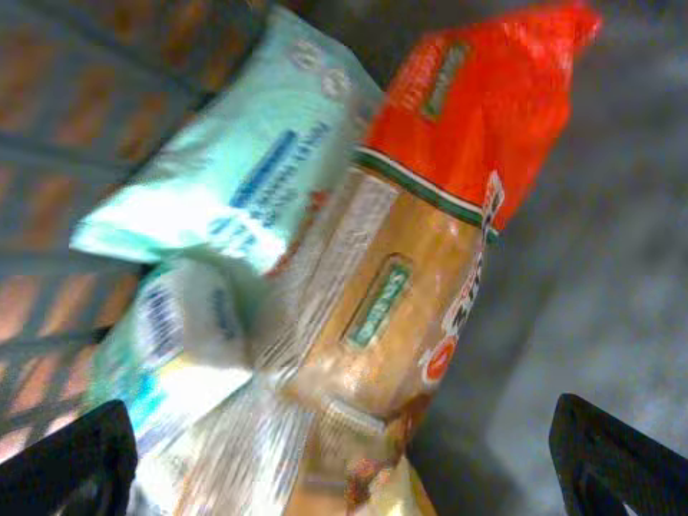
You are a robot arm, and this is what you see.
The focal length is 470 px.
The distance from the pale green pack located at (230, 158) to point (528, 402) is 0.160 meters.
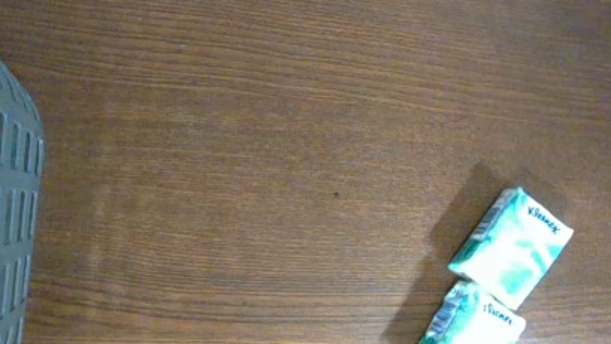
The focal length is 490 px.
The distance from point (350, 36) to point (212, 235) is 0.179 meters.
